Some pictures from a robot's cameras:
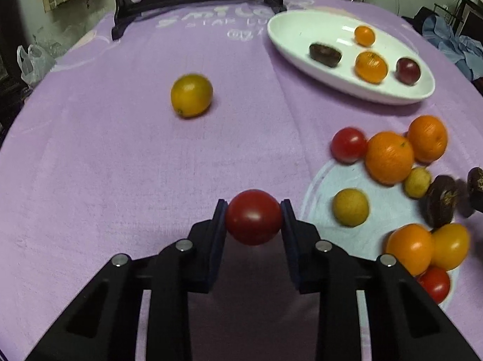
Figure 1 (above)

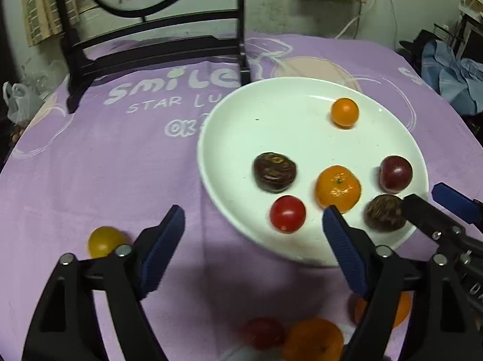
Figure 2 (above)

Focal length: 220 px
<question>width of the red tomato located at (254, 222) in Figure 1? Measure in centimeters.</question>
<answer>2.8</answer>
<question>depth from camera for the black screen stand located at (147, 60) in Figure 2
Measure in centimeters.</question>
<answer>34.3</answer>
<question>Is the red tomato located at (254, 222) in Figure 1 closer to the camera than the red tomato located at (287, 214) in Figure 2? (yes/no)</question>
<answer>yes</answer>
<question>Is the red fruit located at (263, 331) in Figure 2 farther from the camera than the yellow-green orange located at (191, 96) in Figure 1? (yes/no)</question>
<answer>no</answer>
